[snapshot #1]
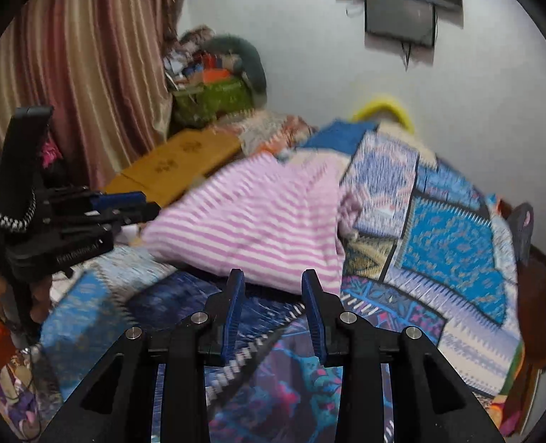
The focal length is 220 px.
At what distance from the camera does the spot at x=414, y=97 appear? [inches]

approx. 37.5 in

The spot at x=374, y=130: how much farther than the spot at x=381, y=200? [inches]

approx. 4.8 in

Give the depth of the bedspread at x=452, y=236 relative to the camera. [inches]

approx. 13.0 in

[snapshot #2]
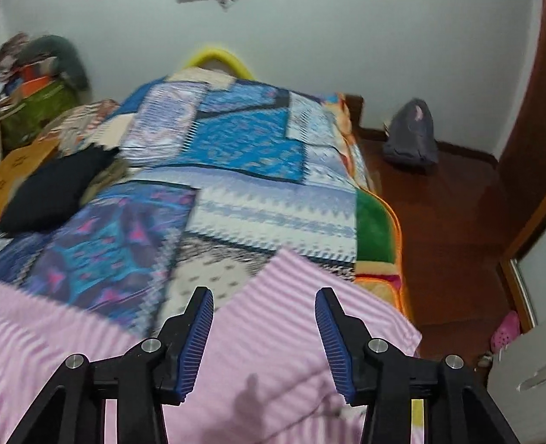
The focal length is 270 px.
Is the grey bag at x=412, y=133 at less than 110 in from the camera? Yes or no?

yes

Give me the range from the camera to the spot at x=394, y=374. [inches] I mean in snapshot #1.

approx. 2.3 in

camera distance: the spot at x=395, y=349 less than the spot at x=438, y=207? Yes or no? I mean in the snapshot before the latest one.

yes

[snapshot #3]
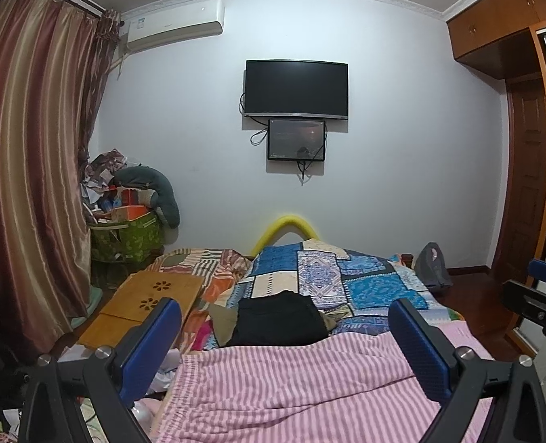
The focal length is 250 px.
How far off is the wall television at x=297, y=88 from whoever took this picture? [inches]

approx. 60.8 in

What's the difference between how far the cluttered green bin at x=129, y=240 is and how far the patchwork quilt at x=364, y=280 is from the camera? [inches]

approx. 22.8 in

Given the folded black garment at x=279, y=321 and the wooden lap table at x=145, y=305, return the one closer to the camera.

the folded black garment

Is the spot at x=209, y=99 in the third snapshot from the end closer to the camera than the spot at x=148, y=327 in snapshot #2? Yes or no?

no

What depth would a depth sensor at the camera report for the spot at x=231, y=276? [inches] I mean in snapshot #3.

approx. 46.2 in

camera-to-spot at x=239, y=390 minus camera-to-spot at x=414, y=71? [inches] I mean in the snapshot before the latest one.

approx. -41.5 in

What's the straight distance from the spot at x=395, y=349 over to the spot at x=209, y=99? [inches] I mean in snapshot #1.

approx. 60.9 in

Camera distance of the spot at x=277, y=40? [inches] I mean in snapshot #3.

approx. 59.5 in

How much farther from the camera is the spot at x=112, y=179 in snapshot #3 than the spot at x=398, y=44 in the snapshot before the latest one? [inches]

17.7 in

